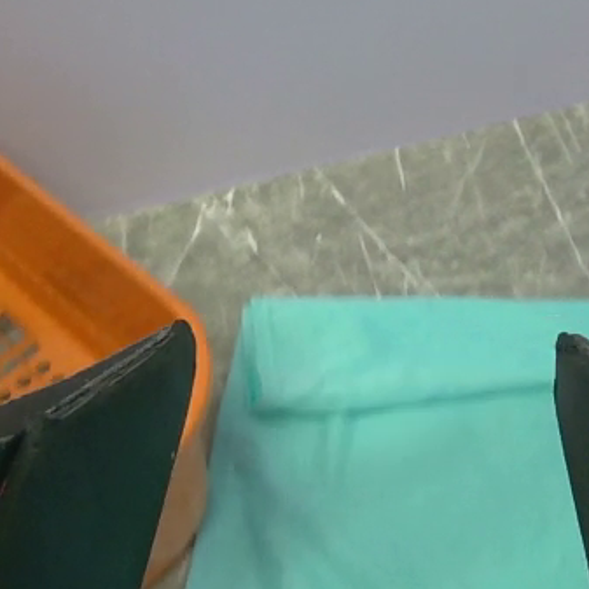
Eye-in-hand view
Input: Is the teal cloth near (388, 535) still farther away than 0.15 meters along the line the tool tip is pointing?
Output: No.
